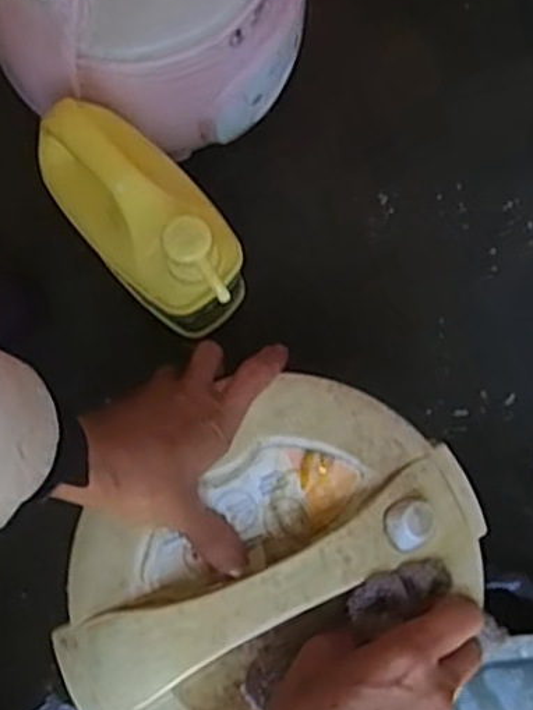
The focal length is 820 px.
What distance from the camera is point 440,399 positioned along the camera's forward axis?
697mm

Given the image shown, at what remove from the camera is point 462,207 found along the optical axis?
0.722 metres

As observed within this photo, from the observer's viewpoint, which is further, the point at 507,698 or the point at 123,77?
the point at 507,698

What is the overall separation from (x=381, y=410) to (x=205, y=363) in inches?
4.20

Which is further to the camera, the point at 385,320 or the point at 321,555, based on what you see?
the point at 385,320

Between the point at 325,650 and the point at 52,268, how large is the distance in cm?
43.2

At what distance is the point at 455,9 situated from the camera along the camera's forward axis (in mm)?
750

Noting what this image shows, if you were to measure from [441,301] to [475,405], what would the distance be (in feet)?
0.304

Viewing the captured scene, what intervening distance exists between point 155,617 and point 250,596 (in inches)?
2.05

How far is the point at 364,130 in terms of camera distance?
0.732 meters

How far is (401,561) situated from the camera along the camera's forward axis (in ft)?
1.460

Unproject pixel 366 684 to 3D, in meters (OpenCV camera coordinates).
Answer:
(0.046, 0.151, 0.386)

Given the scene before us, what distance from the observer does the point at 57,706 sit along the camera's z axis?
0.672 m

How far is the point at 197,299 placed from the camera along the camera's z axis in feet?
1.722

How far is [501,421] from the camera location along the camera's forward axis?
0.700 metres

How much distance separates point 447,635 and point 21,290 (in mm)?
477

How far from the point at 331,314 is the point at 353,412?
0.755 feet

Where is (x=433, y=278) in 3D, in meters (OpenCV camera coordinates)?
(0.145, -0.067, 0.713)

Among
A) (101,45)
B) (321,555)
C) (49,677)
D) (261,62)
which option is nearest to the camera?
(321,555)

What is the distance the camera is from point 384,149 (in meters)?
0.729

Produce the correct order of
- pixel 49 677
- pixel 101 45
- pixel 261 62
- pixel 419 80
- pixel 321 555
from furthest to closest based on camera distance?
pixel 419 80 > pixel 49 677 > pixel 261 62 > pixel 101 45 > pixel 321 555

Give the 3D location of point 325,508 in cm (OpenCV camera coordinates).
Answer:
(3.4, 8.7, 47.2)
